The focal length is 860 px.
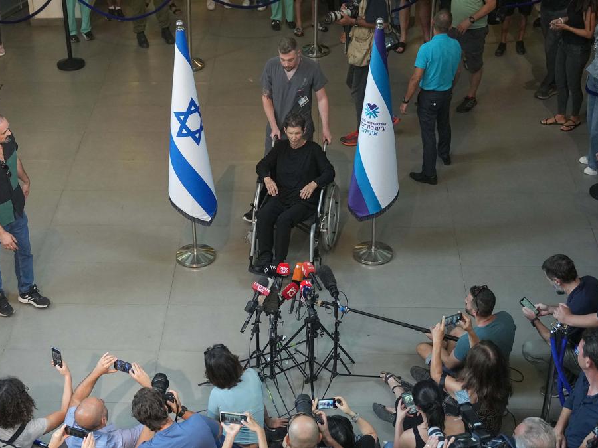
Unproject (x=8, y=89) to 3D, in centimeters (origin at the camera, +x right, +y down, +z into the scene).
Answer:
(-290, -134, 864)

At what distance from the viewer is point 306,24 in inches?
397

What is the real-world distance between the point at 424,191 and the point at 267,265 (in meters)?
1.81

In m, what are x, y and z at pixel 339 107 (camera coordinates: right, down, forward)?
(0.39, -1.12, 8.28)

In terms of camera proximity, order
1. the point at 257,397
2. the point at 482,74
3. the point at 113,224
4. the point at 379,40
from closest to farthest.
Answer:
1. the point at 257,397
2. the point at 379,40
3. the point at 113,224
4. the point at 482,74

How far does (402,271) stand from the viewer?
245 inches

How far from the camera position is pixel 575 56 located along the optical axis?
7433mm

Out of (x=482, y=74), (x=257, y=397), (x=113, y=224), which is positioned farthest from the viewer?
(x=482, y=74)

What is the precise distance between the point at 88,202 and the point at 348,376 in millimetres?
2837

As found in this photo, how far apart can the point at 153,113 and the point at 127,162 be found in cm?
92

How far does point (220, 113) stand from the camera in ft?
27.0

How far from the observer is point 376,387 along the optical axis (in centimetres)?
526

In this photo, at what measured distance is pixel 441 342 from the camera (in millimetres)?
4722

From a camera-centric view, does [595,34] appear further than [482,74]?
No

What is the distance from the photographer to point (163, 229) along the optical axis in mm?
6670

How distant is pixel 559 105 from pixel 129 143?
3.95 m

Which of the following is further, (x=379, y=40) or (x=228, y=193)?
(x=228, y=193)

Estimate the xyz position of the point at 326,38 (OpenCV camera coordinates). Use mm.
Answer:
(309, -2078, 9678)

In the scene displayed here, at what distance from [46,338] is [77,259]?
88cm

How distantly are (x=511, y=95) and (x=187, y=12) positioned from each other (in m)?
3.36

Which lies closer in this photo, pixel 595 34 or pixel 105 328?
pixel 105 328

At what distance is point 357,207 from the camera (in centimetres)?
613

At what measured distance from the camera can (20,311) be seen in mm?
5862
